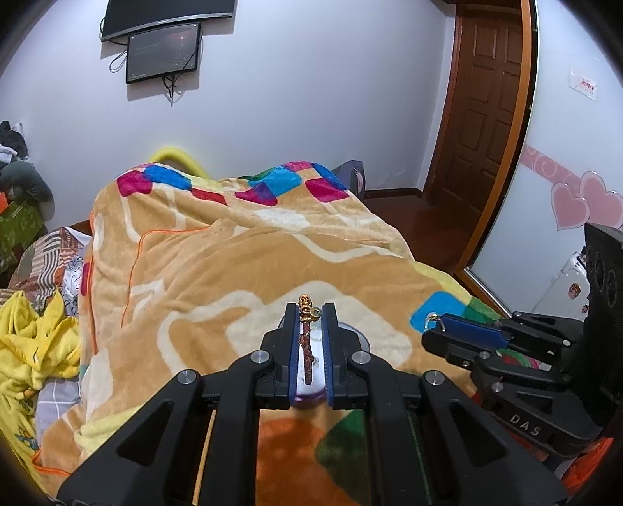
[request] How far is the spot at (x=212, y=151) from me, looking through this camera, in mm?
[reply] Roughly 1224 mm.
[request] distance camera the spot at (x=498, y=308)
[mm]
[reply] Around 965 mm.
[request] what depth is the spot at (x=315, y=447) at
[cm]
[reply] Depth: 15.8 cm.
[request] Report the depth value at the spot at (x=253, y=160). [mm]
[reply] I'd estimate 1375 mm.
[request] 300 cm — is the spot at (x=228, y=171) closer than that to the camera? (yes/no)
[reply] Yes.
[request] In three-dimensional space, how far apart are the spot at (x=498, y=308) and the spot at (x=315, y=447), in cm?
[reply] Straight line: 128.8 cm.
